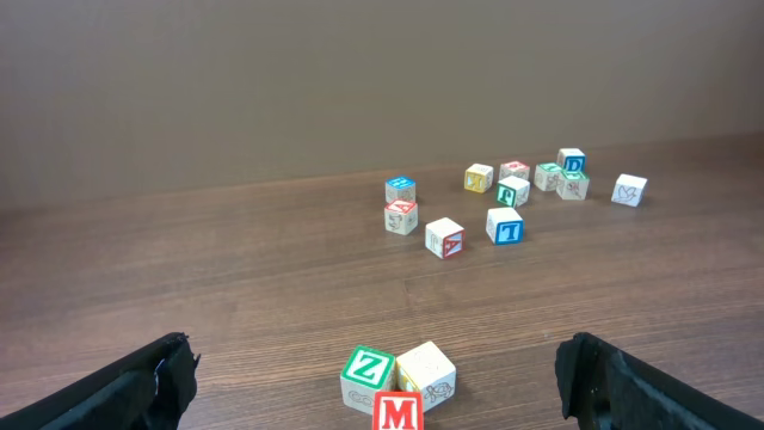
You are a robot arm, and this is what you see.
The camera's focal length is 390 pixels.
How does the arm need to move the fingertips, in the gripper frame, to reach the block near (x=425, y=369)? In centimeters, please. Positive means left and down and forward.
-2.9, +13.3, +11.6
